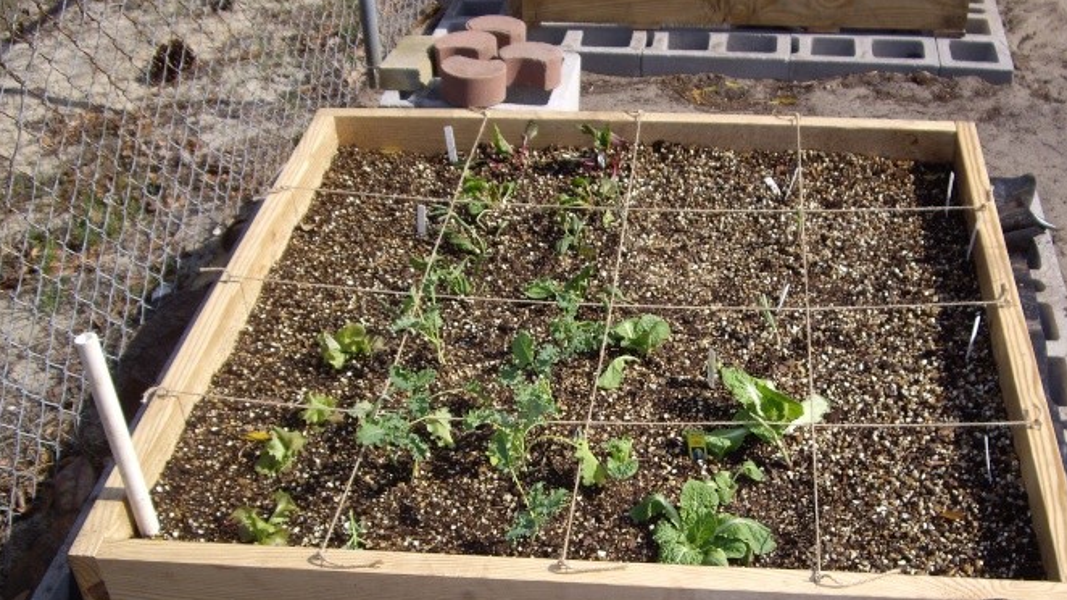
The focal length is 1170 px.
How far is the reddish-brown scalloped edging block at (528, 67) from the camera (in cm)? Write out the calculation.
Edge pixels: (499, 54), (564, 54)
Actual size: about 24.3 cm
Size in the image = 564 - 499 = 65 px
Depth = focal length * actual size / size in the image = 1170 * 24.3 / 65 = 437.4 cm
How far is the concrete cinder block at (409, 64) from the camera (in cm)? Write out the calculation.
Edge pixels: (407, 36), (407, 94)
Actual size: about 23.6 cm
Size in the image = 94 - 36 = 58 px
Depth = focal length * actual size / size in the image = 1170 * 23.6 / 58 = 476.1 cm
